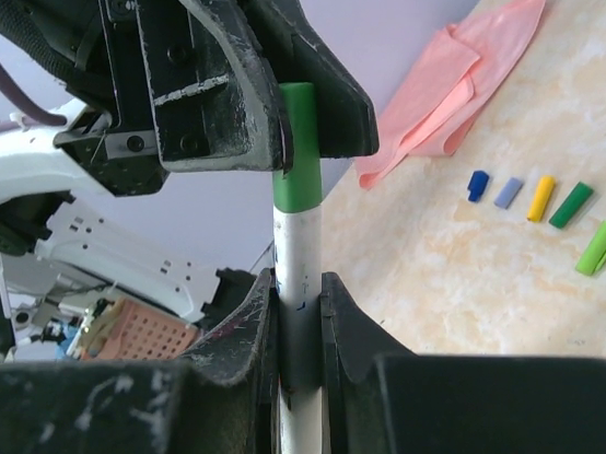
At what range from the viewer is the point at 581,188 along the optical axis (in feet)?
1.090

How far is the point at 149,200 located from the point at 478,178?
1.977 feet

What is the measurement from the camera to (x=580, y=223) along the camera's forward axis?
33.0 cm

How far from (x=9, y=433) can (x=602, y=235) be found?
14.12 inches

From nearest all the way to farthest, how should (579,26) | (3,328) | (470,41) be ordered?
1. (579,26)
2. (470,41)
3. (3,328)

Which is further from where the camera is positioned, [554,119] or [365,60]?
[365,60]

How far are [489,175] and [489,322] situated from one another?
0.167 metres

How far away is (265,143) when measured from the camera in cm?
9.0

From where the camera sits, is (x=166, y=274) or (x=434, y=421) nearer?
(x=434, y=421)

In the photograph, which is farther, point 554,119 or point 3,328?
point 3,328

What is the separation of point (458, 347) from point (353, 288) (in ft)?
0.655

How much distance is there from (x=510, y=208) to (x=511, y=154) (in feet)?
0.225

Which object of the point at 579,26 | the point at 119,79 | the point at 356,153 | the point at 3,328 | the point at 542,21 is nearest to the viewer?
the point at 356,153

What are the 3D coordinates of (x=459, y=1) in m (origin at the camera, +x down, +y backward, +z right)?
(-0.387, -0.716, 0.269)

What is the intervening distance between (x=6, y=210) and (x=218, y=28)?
434 millimetres

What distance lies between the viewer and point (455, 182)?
489mm

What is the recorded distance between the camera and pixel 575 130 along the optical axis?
37.9 centimetres

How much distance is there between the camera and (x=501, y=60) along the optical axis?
52.2 cm

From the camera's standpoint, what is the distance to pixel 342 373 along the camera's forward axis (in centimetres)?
6.9

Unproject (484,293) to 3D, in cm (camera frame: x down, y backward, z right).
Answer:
(6.0, -37.7, 16.2)

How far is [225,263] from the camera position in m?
0.901

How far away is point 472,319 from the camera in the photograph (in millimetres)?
374

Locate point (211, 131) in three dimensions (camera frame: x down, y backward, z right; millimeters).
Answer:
(-31, -138, -29)
